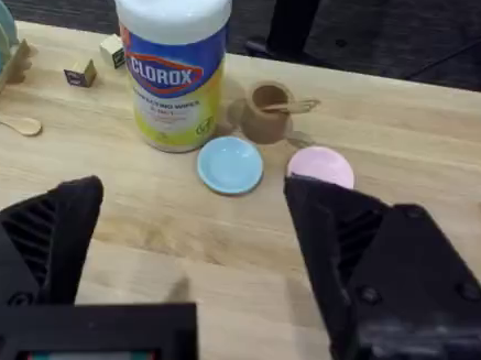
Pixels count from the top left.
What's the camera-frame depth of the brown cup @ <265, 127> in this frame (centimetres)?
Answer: about 48.9cm
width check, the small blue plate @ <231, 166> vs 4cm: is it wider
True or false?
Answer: true
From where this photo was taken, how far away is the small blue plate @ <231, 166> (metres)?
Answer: about 0.491m
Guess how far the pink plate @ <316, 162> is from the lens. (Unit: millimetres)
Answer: about 498mm
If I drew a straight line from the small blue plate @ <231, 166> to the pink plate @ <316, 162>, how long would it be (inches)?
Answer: about 4.2in
